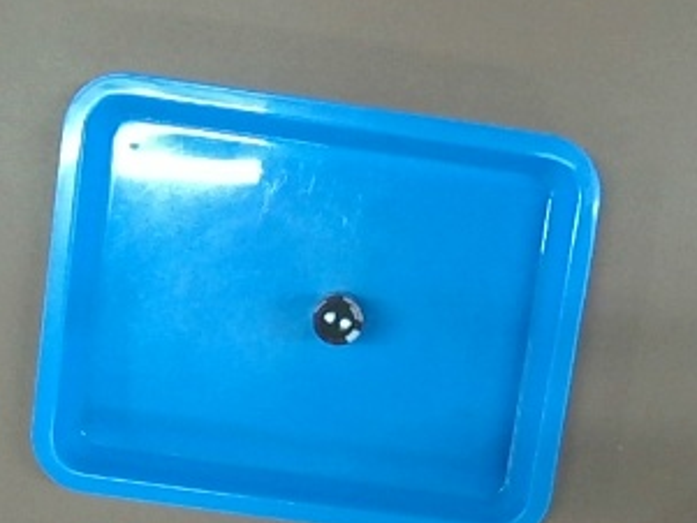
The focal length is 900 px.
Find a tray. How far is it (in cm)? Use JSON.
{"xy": [184, 376], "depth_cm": 59.4}
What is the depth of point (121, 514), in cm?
60.5
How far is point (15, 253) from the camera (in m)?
0.584
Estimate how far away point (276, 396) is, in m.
0.598
